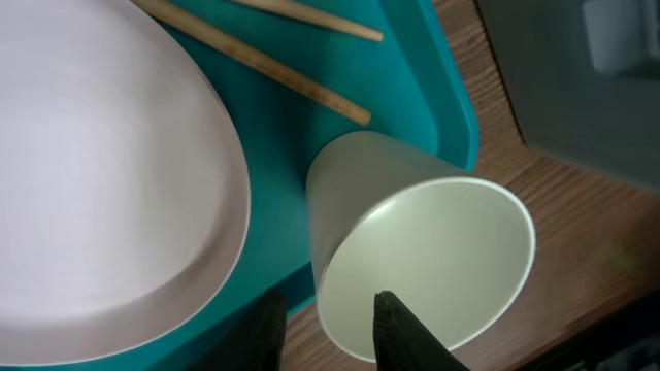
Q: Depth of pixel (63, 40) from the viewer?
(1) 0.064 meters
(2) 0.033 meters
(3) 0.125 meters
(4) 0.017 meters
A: 3
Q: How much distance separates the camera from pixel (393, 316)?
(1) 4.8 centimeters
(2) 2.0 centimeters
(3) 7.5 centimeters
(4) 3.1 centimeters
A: 3
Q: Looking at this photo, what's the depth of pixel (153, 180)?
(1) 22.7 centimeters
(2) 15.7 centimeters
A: 2
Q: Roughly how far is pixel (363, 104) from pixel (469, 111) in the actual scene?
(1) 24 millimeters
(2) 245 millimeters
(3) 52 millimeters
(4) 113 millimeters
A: 3
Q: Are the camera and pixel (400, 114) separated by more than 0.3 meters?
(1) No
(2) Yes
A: 1
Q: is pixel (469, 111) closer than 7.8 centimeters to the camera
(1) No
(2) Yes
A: 1
